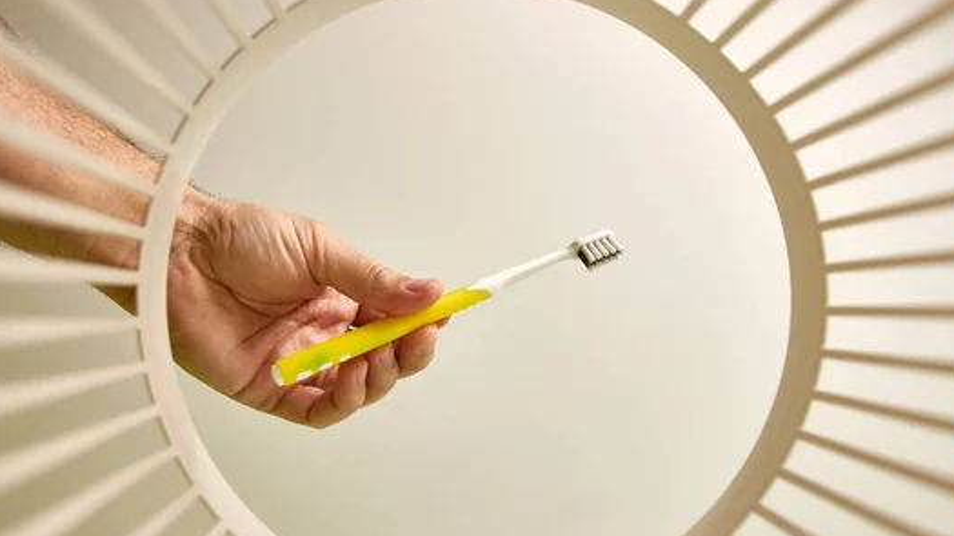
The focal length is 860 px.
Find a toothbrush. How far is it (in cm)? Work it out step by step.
Location: (440, 309)
Edges: (273, 375), (615, 240)
Apparent size = √((615 - 273)² + (375 - 240)²) = 368 px
Actual size ≈ 17.6 cm
Depth = focal length × actual size / apparent size = 860 × 17.6 / 368 = 41.1 cm
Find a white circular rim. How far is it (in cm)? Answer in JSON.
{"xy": [793, 235], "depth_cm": 39.9}
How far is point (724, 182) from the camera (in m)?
0.488
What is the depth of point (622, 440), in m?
0.503
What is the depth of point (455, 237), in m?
0.498
